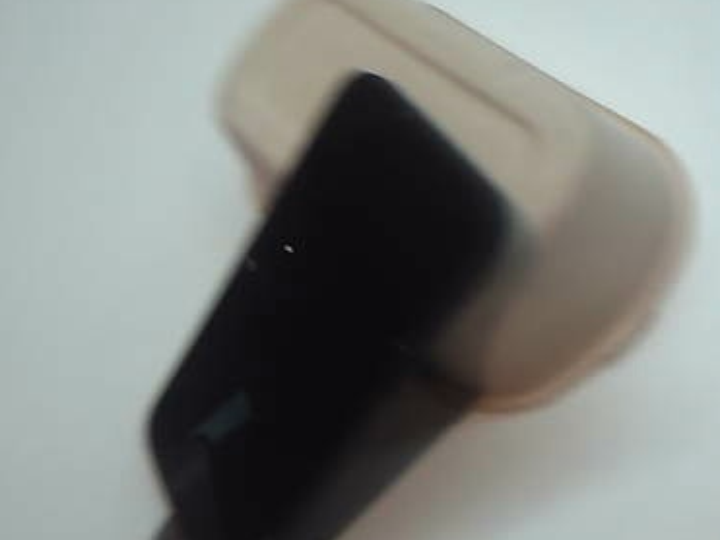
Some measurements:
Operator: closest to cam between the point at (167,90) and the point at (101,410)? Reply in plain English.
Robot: Should be the point at (101,410).
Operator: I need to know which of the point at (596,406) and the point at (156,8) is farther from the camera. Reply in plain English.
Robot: It would be the point at (156,8).
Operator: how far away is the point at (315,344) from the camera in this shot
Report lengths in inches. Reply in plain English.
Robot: Maybe 10.3in.
